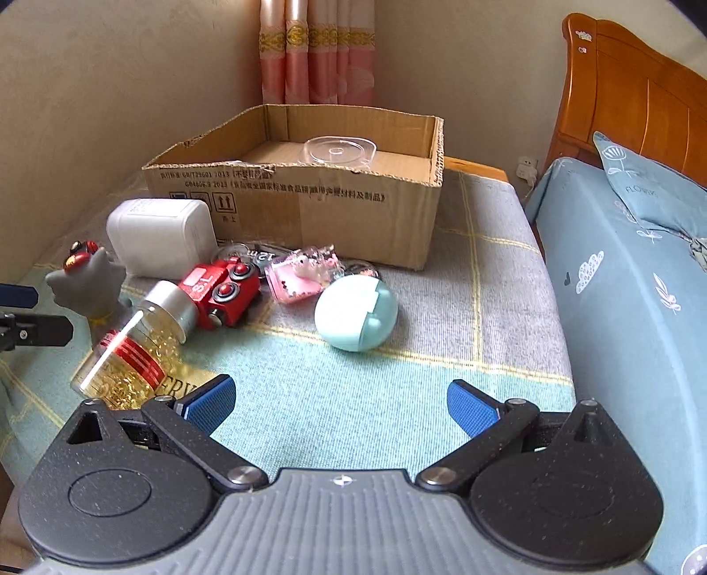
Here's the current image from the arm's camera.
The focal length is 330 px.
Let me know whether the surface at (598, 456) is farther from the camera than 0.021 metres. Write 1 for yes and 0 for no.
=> 1
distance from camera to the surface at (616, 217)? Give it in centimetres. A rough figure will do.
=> I'd estimate 62 centimetres.
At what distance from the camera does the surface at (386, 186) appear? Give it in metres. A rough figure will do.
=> Roughly 0.21 metres from the viewpoint.
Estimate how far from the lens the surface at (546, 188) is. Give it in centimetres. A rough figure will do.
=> Somewhere near 100 centimetres.
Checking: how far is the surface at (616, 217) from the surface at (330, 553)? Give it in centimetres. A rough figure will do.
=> Approximately 96 centimetres.
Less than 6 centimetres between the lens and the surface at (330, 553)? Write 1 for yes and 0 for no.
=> 1
